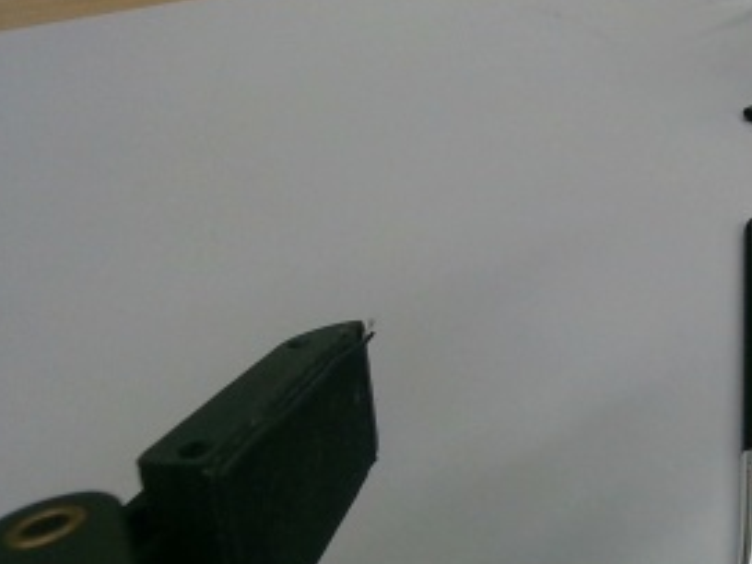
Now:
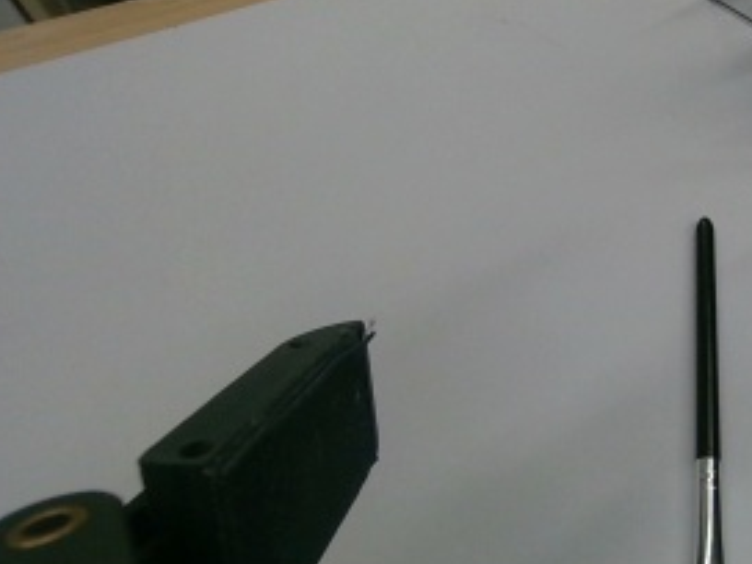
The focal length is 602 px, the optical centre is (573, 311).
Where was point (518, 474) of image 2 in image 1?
[565, 452]
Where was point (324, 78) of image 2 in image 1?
[378, 54]
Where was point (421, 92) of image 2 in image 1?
[474, 76]
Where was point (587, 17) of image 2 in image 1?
[638, 18]
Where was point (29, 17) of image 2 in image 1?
out of view
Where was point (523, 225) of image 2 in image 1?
[573, 211]
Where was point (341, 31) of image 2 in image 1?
[395, 11]
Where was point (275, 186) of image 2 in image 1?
[326, 154]
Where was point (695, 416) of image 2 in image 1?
[742, 409]
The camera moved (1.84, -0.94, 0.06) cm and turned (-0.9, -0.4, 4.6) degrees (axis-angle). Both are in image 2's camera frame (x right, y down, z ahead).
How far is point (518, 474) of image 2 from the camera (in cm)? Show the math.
In image 1: (565, 452)
Lens distortion: small
Corrected for the turn = (565, 452) rotated by (0.9, 0.4, -4.6) degrees = (580, 442)
Disparity in x = 580 - 518 = 62 px
Pixels from centre = 580 - 573 = 7 px
Depth = (focal length * move right - pixels from centre * move ahead) / disparity = (602 * 1.84 - 7 * 0.06) / 62 = (1107.68 - 0.42) / 62 = 1107.26 / 62 = 17.9 cm
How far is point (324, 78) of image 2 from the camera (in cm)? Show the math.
In image 1: (378, 54)
Lens distortion: small
Corrected for the turn = (378, 54) rotated by (0.9, 0.4, -4.6) degrees = (361, 60)
Disparity in x = 361 - 324 = 37 px
Pixels from centre = 361 - 573 = -212 px
Depth = (focal length * move right - pixels from centre * move ahead) / disparity = (602 * 1.84 - (-212) * 0.06) / 37 = (1107.68 - (-12.72)) / 37 = 1120.4 / 37 = 30.3 cm
